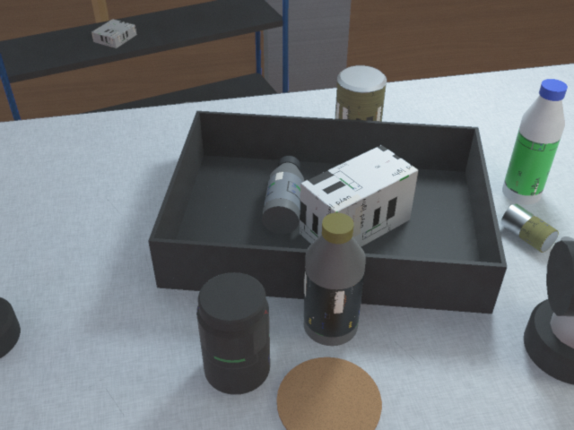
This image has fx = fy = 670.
<question>Tell me if the spot at pixel (367, 256) is beyond 300 millimetres from the camera. Yes or no?</question>
<answer>yes</answer>
<question>Which one is deeper in the image, the jar near (234, 332) or the box near (360, 195)?</question>
<answer>the box</answer>
<question>Compute the norm of the vector from the jar near (234, 332) to the bottle near (283, 197). I need it in millimetres. Roughly is fine.</question>
<answer>255 millimetres</answer>
<question>In this photo, does the bottle near (283, 197) lie less than 350 millimetres from the point the shot was taken from? Yes or no?</question>
<answer>no</answer>
<question>How far is the spot at pixel (202, 317) to the box near (360, 195) in millimetres? Roughly is fine.</question>
<answer>254 millimetres</answer>
<question>Measure how far the spot at pixel (311, 164) and the spot at pixel (354, 267) are from each other. I need it in millimetres. Roughly is fine.</question>
<answer>325 millimetres</answer>
<question>Let me know the depth of the spot at pixel (354, 267). I need it in millimetres. Roughly is fine.</question>
<answer>640 millimetres</answer>
<question>Which would the camera see as farther away: the spot at pixel (311, 164) or the spot at pixel (95, 79)?</question>
<answer>the spot at pixel (95, 79)</answer>
